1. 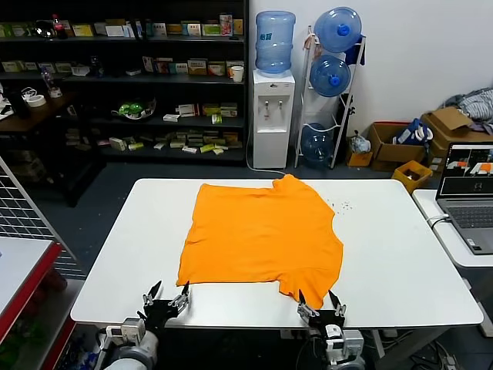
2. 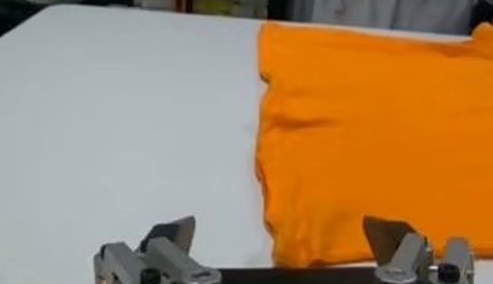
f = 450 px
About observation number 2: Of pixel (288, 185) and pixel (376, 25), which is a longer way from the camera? Pixel (376, 25).
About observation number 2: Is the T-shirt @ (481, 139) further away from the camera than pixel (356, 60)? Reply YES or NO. NO.
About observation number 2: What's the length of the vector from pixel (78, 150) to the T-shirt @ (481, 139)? 32.6 cm.
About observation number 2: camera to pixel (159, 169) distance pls 31.5 cm.
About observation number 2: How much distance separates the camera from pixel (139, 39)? 54.8 cm.
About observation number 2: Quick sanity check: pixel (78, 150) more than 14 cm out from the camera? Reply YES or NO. YES.
